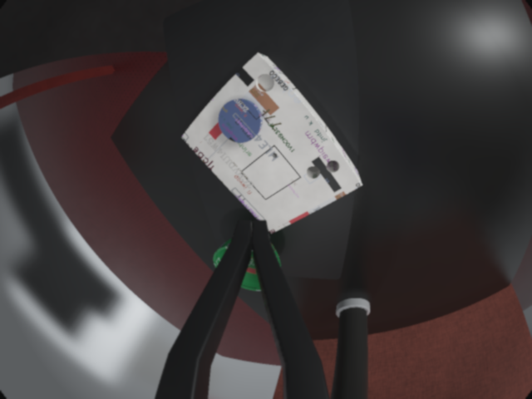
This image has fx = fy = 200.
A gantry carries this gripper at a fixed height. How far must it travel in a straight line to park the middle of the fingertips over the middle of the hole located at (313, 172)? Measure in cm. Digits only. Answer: 3.9
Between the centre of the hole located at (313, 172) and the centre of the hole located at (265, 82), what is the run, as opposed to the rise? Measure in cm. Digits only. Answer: 12.2
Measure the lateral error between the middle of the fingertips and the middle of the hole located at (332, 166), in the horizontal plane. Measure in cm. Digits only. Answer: 5.6
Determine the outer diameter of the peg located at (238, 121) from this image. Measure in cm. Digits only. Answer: 5.4
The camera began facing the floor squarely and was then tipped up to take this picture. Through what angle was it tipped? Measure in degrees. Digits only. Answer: 36
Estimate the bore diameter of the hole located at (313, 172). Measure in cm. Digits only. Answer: 1.7
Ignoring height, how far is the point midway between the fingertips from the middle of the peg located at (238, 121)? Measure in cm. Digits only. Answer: 7.0
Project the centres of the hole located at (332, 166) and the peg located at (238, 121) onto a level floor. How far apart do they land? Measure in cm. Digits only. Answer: 12.4
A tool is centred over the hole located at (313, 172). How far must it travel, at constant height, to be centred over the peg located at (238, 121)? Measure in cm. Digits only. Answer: 10.9
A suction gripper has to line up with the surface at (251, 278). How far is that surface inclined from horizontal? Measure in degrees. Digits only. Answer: 71
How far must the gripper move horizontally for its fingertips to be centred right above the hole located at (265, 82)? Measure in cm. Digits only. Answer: 8.7
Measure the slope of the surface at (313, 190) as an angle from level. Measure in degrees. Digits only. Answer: 0
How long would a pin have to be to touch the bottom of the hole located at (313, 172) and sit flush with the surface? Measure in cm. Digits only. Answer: 2.0
